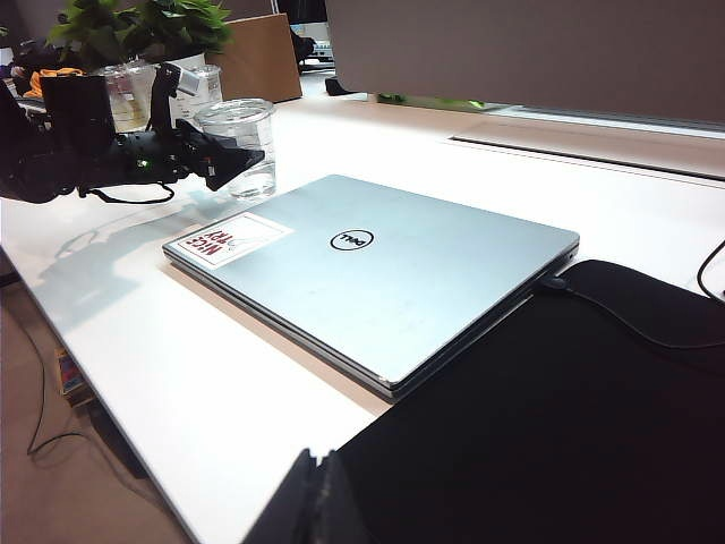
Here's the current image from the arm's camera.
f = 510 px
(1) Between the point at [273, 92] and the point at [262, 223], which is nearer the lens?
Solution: Should be the point at [262, 223].
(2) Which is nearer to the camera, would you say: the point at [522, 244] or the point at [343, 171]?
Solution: The point at [522, 244] sits closer.
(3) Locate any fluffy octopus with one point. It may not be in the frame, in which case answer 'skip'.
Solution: skip
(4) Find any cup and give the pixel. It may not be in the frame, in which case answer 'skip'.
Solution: [242, 142]
